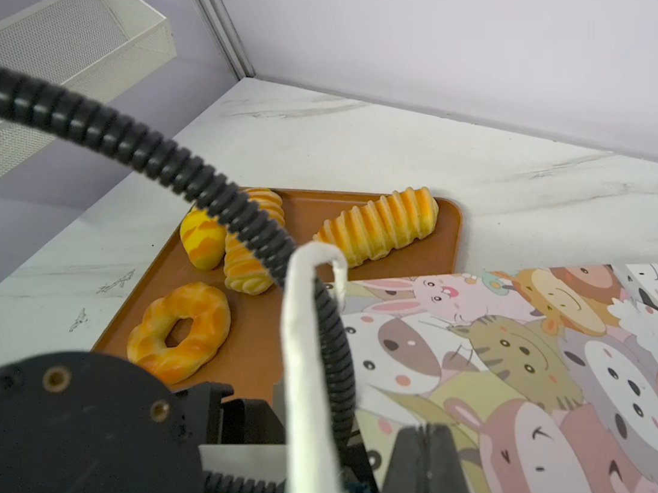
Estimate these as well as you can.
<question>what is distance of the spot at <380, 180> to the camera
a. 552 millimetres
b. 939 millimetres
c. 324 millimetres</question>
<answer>a.</answer>
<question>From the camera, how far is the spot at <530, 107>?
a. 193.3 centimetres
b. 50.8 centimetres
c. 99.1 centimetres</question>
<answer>b.</answer>
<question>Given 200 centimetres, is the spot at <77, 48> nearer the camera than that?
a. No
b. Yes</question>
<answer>b.</answer>
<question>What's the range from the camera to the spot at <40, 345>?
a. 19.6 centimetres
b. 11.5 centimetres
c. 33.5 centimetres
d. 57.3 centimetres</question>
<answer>d.</answer>
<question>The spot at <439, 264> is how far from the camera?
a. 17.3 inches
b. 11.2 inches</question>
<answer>a.</answer>
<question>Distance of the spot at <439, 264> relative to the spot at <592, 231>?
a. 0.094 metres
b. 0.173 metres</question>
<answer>b.</answer>
